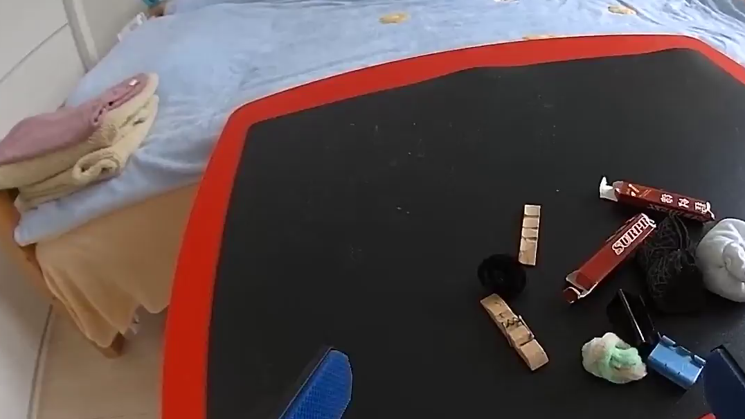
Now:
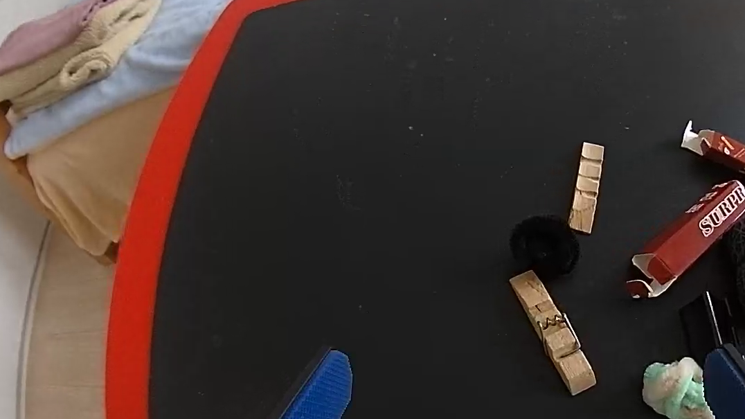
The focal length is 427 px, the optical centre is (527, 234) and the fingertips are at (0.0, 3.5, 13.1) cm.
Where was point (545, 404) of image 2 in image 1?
[510, 382]
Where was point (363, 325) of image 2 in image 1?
[368, 346]
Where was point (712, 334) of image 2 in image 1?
[628, 319]
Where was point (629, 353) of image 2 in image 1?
[573, 339]
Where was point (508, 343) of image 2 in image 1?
[481, 345]
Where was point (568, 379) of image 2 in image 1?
[527, 358]
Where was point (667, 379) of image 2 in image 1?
[595, 347]
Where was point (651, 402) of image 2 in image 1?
[588, 367]
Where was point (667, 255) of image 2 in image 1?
[590, 270]
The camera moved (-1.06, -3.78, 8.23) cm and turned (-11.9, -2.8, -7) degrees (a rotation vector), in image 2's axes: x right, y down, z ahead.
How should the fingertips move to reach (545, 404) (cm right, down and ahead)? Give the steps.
Match in image 1: (510, 382)
Lens distortion: small
With the camera's turn undone = (510, 382) rotated by (11.9, 2.8, 7) degrees = (519, 286)
Disparity in y = 286 - 404 = -118 px
Pixels from centre = 286 - 234 = 52 px
Depth = (focal length * move down - pixels from centre * move ahead) / disparity = (427 * (-3.78) - 52 * 8.23) / (-118) = (-1614.06 - 427.96) / (-118) = -2042.02 / (-118) = 17.3 cm
Right of the camera: about 0.8 cm
Down from the camera: about 7.3 cm
From the fingertips = (right, down, depth) - fingertips = (0.8, 7.3, 17.3) - (0.0, 3.5, 13.1) = (0.8, 3.8, 4.2) cm
Between the fingers? no
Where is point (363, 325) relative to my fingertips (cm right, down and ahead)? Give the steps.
Match in image 1: (368, 346)
Lens distortion: small
With the camera's turn undone = (368, 346) rotated by (11.9, 2.8, 7) degrees = (389, 236)
Disparity in y = 236 - 325 = -89 px
Pixels from centre = 236 - 234 = 2 px
Depth = (focal length * move down - pixels from centre * move ahead) / disparity = (427 * (-3.78) - 2 * 8.23) / (-89) = (-1614.06 - 16.46) / (-89) = -1630.52 / (-89) = 18.3 cm
Right of the camera: about -7.5 cm
Down from the camera: about 4.2 cm
From the fingertips = (right, down, depth) - fingertips = (-7.5, 4.2, 18.3) - (0.0, 3.5, 13.1) = (-7.5, 0.7, 5.2) cm
Between the fingers? no
